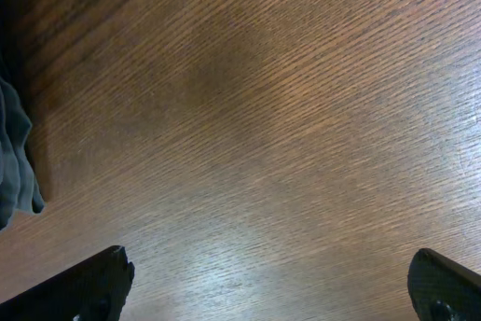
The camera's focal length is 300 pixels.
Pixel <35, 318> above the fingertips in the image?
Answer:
No
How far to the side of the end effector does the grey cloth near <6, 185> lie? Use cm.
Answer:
19.3 cm to the left
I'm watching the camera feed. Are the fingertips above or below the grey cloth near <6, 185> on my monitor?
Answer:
Below
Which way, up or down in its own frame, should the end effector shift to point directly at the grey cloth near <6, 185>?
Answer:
Down
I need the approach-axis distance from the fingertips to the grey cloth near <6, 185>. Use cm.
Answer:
Approx. 11.6 cm
